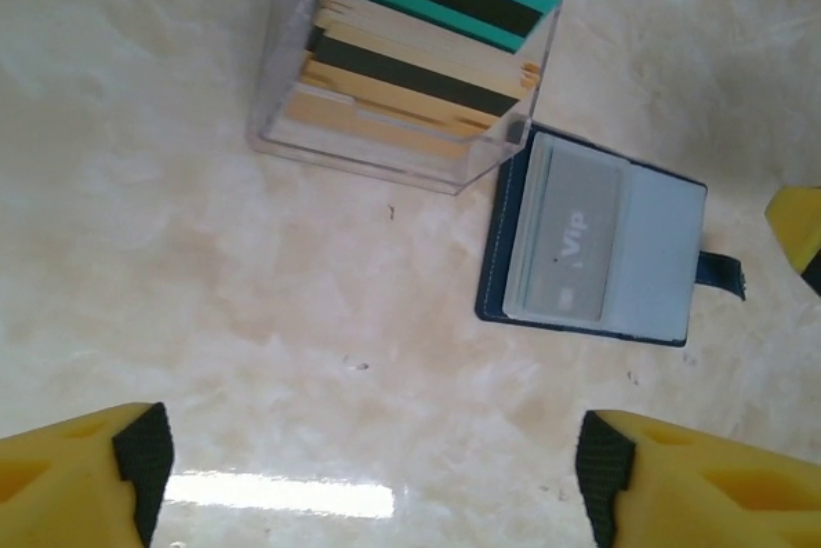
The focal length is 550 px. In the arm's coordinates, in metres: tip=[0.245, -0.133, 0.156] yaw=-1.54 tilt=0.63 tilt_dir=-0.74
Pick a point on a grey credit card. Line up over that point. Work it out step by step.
Grey credit card: pixel (567, 272)
Where the gripper would land: (214, 314)
Error right in the picture ≈ 0.181 m
Error up in the picture ≈ 0.012 m
Picture right, in the arm's axes = (cos(yaw), sin(yaw)) = (cos(-1.54), sin(-1.54)) = (0.031, -1.000)
Picture up, in the arm's axes = (-sin(yaw), cos(yaw)) = (1.000, 0.031)
Move = error right · picture right + error up · picture up = 0.181 · (0.031, -1.000) + 0.012 · (1.000, 0.031) = (0.018, -0.181) m
Target = tip + move = (0.245, -0.133) + (0.018, -0.181) = (0.263, -0.314) m
Length of the move = √(0.018² + (-0.181)²) = 0.182 m
Lined up to begin with (within 0.02 m)? 0.182 ≥ 0.02, so no
